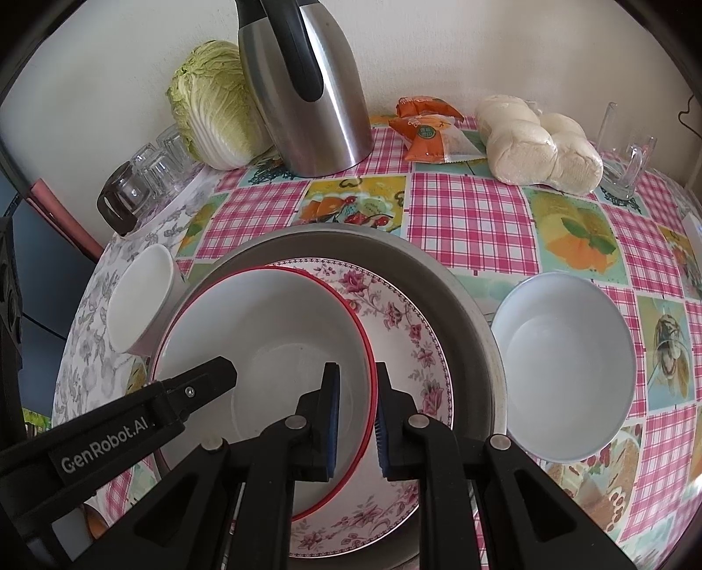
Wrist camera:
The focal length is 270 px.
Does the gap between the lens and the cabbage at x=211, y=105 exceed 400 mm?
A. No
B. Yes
A
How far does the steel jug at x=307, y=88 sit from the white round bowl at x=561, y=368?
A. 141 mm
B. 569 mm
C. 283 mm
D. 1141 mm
C
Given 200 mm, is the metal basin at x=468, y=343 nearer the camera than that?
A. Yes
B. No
A
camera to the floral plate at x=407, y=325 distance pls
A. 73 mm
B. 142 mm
B
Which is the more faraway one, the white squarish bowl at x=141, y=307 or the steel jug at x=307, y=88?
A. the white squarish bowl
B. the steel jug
A
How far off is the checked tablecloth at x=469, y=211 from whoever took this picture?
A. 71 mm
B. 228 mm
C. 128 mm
B
